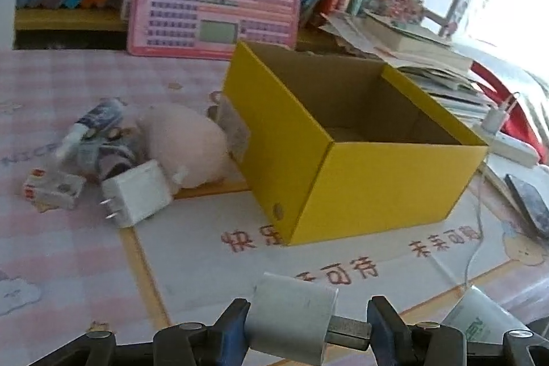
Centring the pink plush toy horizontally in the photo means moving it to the right.
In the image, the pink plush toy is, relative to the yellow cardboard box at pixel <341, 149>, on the left.
